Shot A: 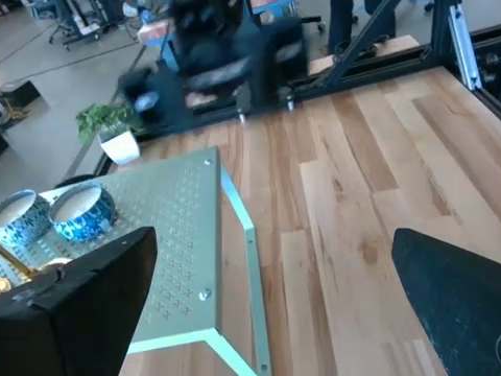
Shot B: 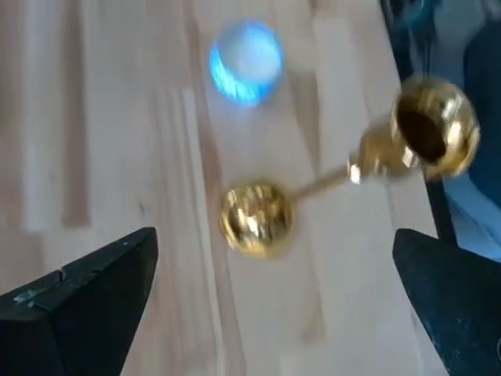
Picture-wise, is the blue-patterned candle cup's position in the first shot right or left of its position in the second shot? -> Left.
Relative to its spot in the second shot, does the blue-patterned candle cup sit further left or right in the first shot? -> Left.
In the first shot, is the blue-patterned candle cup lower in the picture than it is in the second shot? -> Yes.
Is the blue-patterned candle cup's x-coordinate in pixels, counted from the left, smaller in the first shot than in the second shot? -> Yes.
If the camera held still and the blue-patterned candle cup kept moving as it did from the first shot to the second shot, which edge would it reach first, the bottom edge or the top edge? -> The top edge.
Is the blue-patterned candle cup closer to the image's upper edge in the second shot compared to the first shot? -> Yes.
